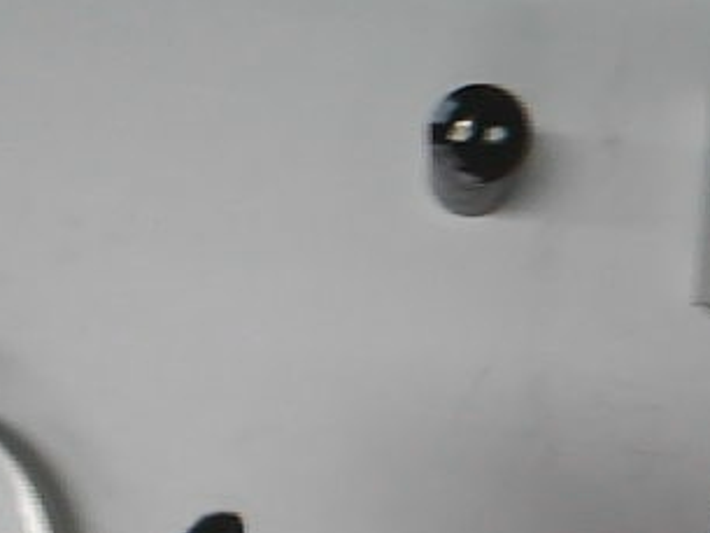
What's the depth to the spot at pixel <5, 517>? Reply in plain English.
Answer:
The camera sees the spot at pixel <5, 517> at a depth of 360 mm.
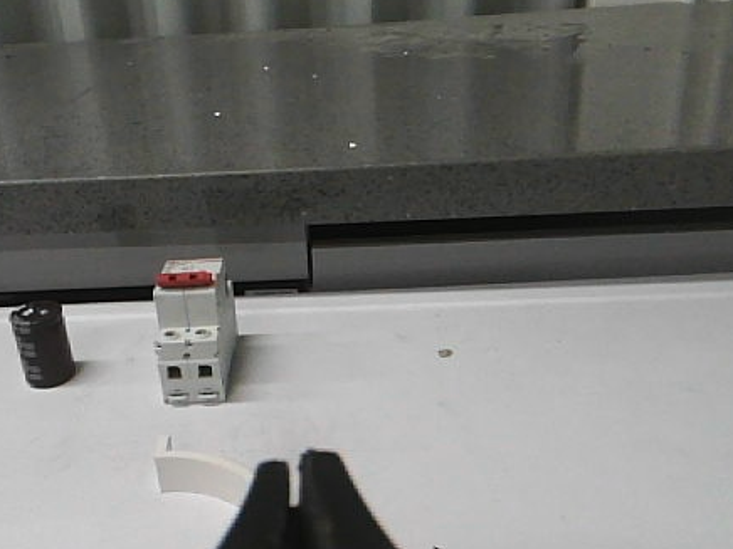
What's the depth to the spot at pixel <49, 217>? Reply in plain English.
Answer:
The camera sees the spot at pixel <49, 217> at a depth of 536 mm.
